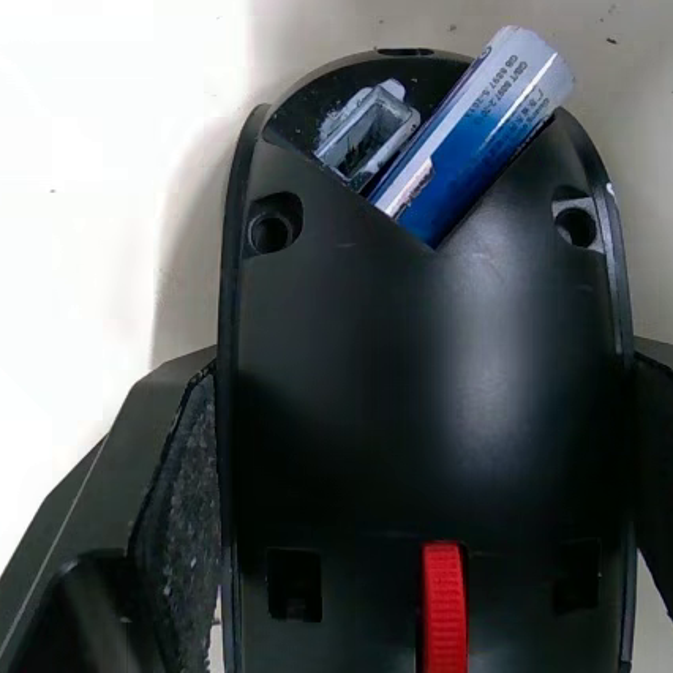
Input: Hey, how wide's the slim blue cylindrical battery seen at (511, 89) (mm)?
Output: 12
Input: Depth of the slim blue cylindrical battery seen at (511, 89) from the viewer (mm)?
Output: 84
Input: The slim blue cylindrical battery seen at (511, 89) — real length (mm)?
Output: 32
